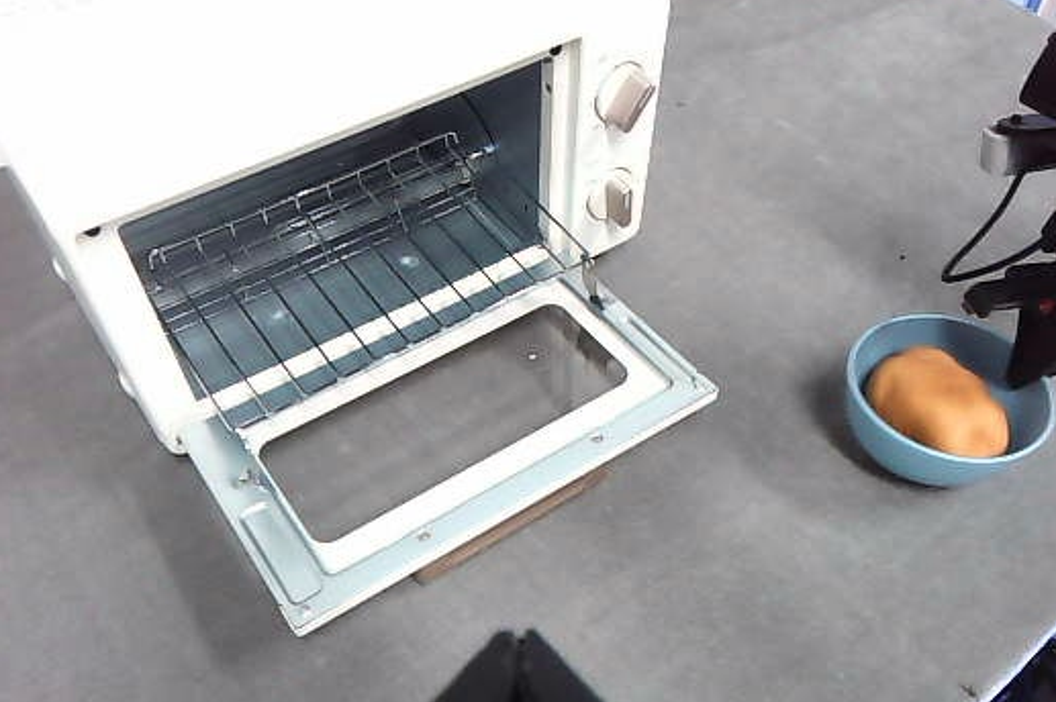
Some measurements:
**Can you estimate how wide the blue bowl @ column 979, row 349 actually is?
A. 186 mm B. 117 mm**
B. 117 mm

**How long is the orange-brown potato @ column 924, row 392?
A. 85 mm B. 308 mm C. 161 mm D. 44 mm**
A. 85 mm

